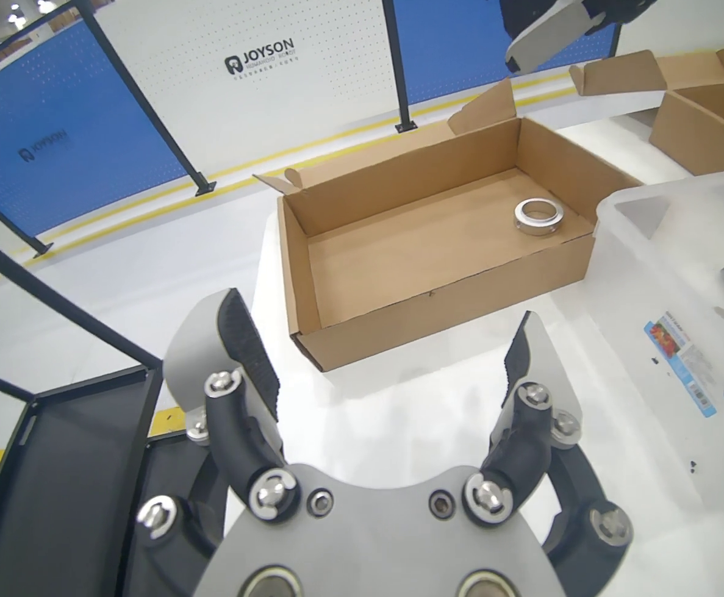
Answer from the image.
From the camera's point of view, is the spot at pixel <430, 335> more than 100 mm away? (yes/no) Yes
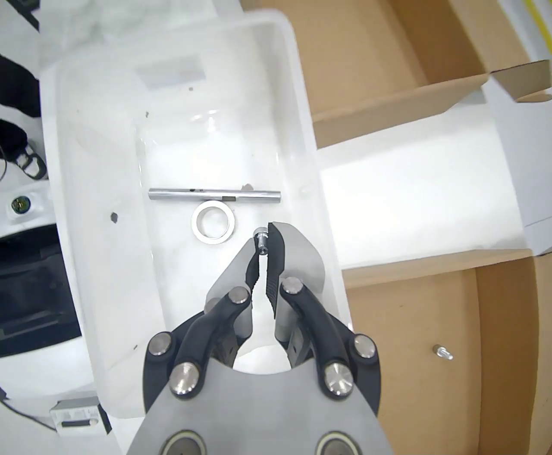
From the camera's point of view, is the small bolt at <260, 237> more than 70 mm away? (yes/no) Yes
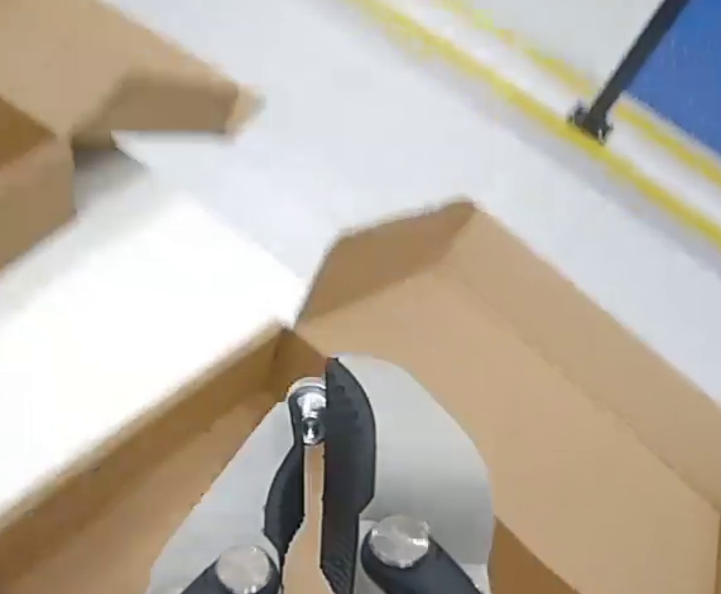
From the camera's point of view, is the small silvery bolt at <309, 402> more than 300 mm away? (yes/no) No
